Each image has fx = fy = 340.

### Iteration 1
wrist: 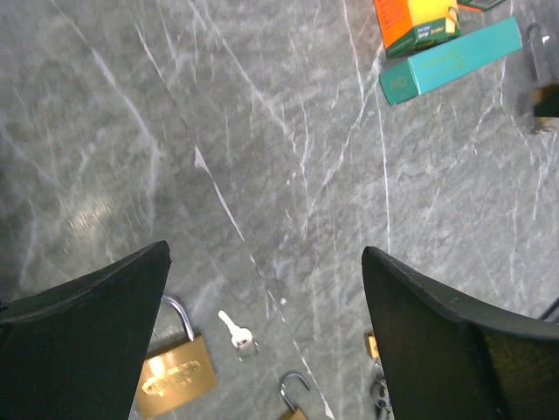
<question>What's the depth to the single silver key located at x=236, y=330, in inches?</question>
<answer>13.1</answer>

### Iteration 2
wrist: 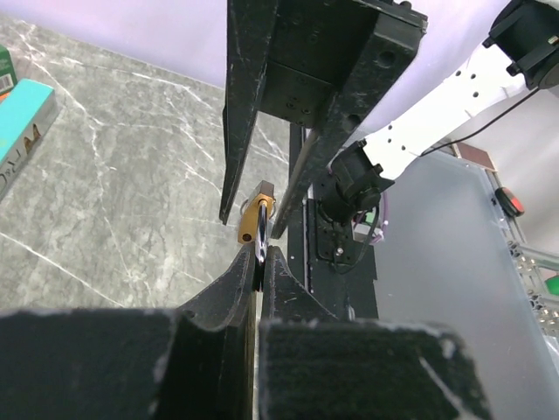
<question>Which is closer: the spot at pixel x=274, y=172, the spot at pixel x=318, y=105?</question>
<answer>spot at pixel x=318, y=105</answer>

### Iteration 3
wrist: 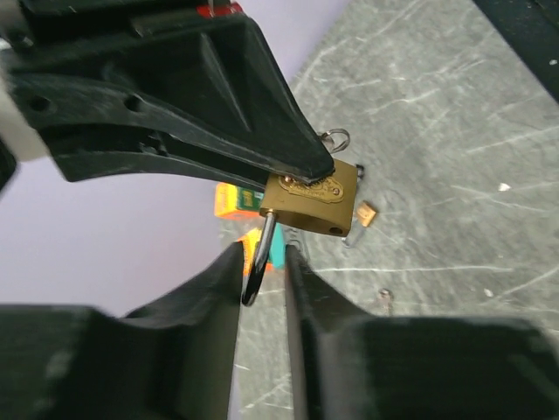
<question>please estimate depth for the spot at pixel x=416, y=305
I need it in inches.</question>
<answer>15.9</answer>
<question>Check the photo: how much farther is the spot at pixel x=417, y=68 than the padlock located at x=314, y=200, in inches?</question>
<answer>12.2</answer>

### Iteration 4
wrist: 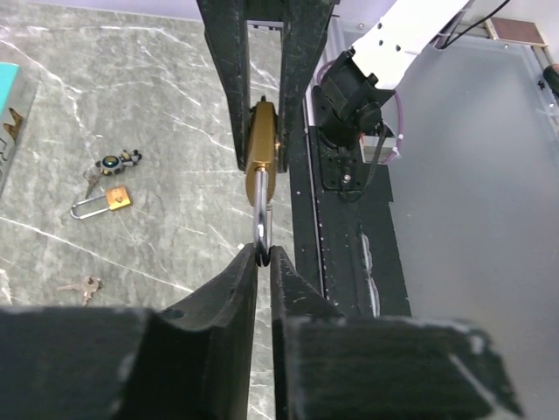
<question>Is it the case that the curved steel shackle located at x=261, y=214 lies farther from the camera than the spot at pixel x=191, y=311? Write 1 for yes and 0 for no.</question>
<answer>1</answer>
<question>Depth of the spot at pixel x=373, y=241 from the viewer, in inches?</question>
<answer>19.6</answer>
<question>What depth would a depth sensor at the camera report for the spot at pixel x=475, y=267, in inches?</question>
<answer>20.1</answer>

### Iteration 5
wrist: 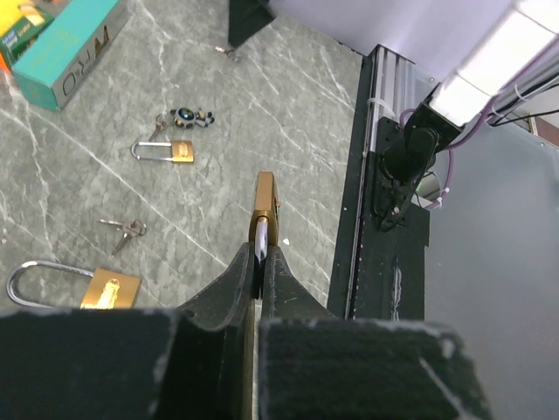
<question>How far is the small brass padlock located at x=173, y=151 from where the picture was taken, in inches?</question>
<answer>16.8</answer>
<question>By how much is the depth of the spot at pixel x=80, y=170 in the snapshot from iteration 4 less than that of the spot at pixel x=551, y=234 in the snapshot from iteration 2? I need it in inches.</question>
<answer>20.9</answer>

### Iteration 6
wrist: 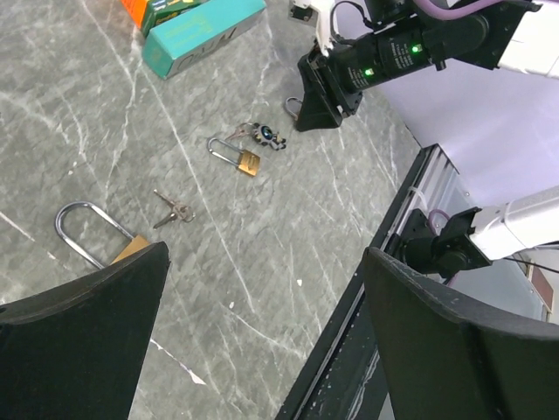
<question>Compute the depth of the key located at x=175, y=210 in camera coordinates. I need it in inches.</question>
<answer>15.5</answer>
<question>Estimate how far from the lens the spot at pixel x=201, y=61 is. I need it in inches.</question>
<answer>18.1</answer>
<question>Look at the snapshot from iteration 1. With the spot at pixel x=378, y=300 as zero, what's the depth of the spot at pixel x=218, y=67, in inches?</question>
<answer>7.8</answer>
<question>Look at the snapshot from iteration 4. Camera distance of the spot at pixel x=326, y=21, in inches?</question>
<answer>4.9</answer>
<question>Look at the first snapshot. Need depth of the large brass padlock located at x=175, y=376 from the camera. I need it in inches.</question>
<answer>11.6</answer>
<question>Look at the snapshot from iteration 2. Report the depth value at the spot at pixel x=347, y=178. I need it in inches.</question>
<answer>19.9</answer>
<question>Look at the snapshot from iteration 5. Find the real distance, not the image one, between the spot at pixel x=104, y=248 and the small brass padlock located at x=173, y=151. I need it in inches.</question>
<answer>5.5</answer>
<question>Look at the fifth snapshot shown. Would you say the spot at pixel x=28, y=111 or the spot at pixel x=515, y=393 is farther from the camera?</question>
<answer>spot at pixel x=515, y=393</answer>
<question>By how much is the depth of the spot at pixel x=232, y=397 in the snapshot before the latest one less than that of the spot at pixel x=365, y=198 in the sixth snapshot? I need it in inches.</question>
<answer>20.4</answer>
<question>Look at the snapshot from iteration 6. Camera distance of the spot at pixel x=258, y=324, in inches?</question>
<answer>16.8</answer>
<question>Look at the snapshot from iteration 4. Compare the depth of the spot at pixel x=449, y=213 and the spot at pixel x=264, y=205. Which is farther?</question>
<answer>spot at pixel x=449, y=213</answer>
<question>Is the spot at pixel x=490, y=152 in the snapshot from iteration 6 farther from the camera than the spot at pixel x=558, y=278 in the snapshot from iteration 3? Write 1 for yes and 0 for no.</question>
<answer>1</answer>
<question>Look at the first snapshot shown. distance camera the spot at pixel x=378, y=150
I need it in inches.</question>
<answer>15.5</answer>
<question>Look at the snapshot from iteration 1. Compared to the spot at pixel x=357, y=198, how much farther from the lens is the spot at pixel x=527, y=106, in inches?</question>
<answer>4.5</answer>
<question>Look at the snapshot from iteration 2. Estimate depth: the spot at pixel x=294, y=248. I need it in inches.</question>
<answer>21.6</answer>
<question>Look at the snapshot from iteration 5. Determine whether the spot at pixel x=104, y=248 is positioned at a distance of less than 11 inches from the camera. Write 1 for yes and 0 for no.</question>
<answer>0</answer>
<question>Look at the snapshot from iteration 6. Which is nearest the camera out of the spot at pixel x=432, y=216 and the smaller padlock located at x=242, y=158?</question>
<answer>smaller padlock located at x=242, y=158</answer>
